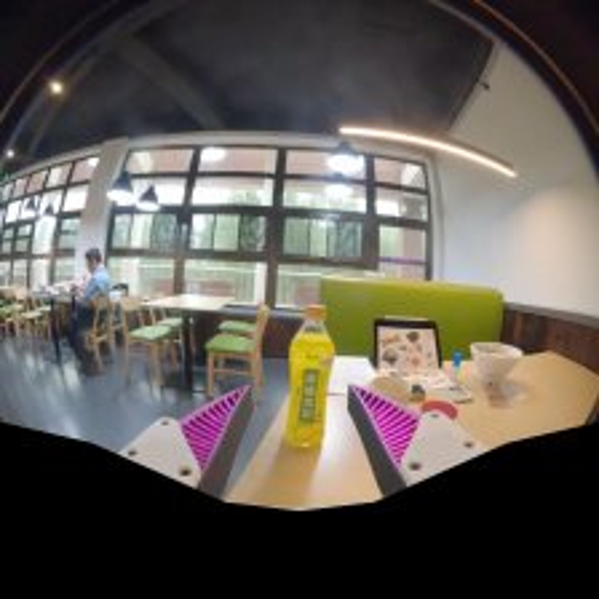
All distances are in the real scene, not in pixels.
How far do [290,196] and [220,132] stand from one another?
1.506 meters

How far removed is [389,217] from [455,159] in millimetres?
1347

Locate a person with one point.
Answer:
[94, 282]

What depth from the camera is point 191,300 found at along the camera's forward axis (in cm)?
226.1

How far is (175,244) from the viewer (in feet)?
9.600

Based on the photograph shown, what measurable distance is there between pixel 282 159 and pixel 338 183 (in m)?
1.176

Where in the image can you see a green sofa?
[402, 311]

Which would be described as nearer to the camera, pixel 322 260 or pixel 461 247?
pixel 461 247

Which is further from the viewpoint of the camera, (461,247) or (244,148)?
(244,148)

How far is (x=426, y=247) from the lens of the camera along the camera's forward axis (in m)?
2.993

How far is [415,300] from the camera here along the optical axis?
1.251 m

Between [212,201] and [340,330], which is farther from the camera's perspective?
[212,201]

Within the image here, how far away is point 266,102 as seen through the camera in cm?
205.7

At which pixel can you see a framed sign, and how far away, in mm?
(407, 346), 722 mm

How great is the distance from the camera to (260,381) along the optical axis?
7.223 ft

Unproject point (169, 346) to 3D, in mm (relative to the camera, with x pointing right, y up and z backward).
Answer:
(-1395, -511, -2169)

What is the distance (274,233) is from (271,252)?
0.260 metres

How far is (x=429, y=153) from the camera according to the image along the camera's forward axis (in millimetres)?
2625

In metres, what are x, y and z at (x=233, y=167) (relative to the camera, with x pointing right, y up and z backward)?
(-0.981, 1.919, -2.934)

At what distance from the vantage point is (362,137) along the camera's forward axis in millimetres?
2681

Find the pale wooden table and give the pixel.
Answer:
(300,471)

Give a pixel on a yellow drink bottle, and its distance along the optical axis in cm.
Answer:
(311, 383), 29.6 cm
